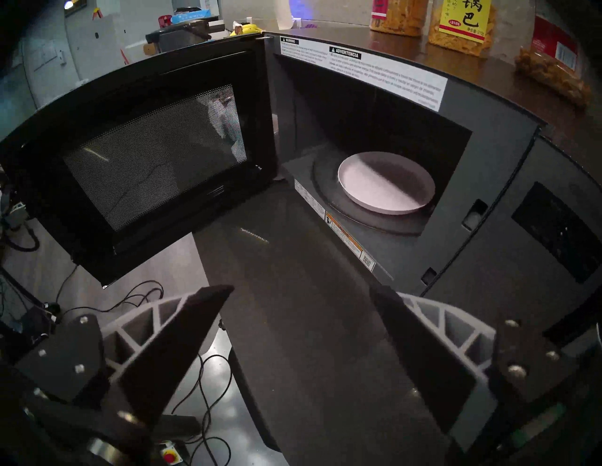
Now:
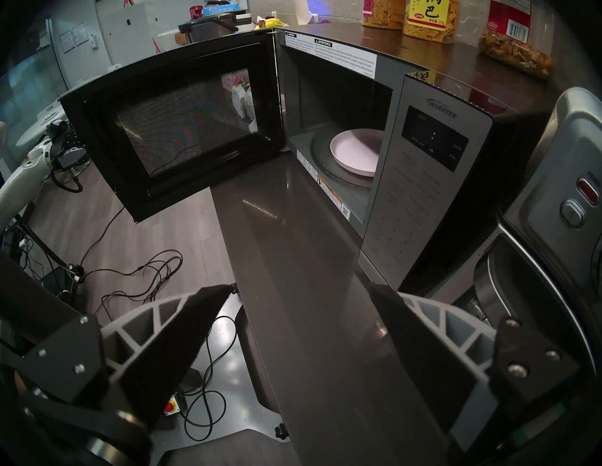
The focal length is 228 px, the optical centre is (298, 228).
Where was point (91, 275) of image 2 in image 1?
[68, 314]
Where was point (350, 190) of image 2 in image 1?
[369, 233]
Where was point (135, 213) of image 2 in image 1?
[99, 276]
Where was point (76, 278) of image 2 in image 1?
[53, 318]
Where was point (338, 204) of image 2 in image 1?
[357, 251]
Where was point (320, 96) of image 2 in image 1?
[317, 114]
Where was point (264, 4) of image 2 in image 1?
[237, 9]
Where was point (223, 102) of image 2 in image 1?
[202, 128]
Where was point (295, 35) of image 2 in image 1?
[297, 41]
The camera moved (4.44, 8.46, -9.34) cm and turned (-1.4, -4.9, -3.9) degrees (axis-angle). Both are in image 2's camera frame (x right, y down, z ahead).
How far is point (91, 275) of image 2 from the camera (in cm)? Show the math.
Same point in image 1: (68, 314)
Lens distortion: too large to triangulate
Depth ≈ 139.7 cm
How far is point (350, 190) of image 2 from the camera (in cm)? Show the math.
Same point in image 1: (369, 233)
Lens distortion: small
Without the rotation = (369, 233) rotated by (1.4, 4.9, 3.9) degrees = (391, 233)
Parallax in y = 233 − 190 = 43 px
Pixels from centre = 233 − 228 = 5 px
Depth = (focal length × move down − pixels from centre × move ahead) / parallax = (228 × 8.46 − 5 × (-9.34)) / 43 = (1928.88 − (-46.7)) / 43 = 1975.58 / 43 = 45.9 cm
